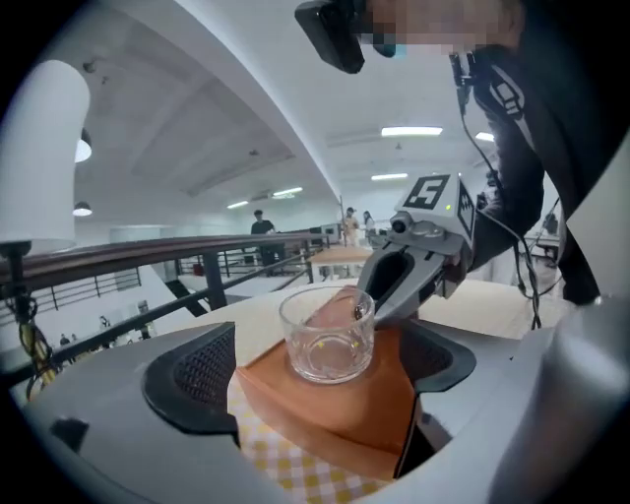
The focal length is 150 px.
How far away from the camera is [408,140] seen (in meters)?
3.254

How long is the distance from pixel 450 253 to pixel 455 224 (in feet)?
0.094

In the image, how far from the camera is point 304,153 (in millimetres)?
1870

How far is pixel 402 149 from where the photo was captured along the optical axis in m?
3.721

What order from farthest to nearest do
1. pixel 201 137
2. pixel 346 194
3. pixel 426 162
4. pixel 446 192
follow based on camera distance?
1. pixel 346 194
2. pixel 426 162
3. pixel 201 137
4. pixel 446 192

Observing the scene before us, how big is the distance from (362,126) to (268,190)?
4142 millimetres

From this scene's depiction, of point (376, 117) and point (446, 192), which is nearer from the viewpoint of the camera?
point (446, 192)

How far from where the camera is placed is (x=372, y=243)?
1.669m

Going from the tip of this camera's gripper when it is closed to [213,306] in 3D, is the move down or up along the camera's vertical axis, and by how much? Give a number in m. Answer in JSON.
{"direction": "down", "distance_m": 0.201}

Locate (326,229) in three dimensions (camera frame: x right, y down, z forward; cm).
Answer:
(16.9, -50.3, 351.9)

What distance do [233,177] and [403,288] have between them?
5.500m

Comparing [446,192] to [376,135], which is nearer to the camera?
[446,192]

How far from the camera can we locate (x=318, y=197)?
5.967m

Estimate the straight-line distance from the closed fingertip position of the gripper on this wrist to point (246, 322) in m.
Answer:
0.302

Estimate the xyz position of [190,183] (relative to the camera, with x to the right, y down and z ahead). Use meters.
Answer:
(-4.565, -2.388, 4.009)

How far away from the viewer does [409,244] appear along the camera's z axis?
0.163m

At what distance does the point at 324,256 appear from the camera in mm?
1423

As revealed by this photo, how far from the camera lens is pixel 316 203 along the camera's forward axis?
600.5cm

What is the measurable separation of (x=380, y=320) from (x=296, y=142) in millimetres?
2085

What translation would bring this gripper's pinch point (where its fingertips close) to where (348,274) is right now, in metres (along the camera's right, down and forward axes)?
(0.620, 0.443, 2.969)

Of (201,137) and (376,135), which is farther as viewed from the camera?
(376,135)

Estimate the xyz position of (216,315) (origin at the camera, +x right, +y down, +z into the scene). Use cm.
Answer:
(-28.4, 17.9, 34.1)

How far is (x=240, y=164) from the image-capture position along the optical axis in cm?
381.9

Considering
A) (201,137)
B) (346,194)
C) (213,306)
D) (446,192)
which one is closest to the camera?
(446,192)

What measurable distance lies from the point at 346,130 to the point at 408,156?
8.072 feet

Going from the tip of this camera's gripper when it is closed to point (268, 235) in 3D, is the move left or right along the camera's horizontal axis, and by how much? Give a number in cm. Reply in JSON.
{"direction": "left", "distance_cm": 36.1}

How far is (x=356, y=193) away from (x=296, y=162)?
121.12 inches
